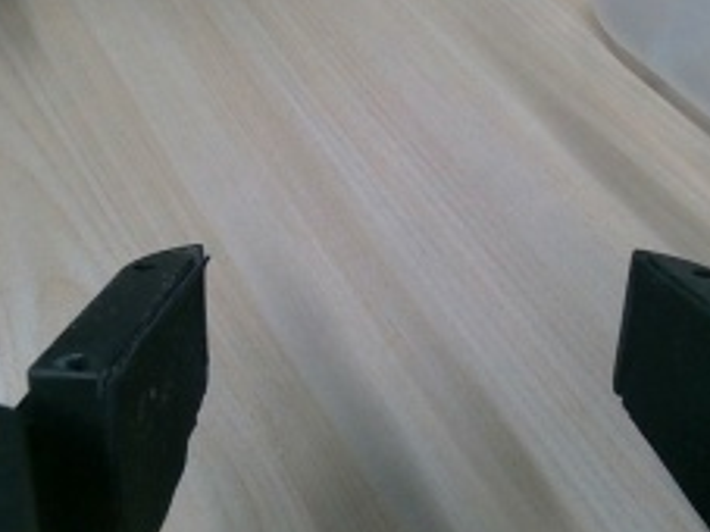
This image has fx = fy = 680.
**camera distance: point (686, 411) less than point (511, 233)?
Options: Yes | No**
Yes

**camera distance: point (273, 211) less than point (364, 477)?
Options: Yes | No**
No

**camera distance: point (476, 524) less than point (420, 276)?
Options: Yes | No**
Yes

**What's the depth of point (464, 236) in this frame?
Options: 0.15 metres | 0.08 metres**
0.15 metres

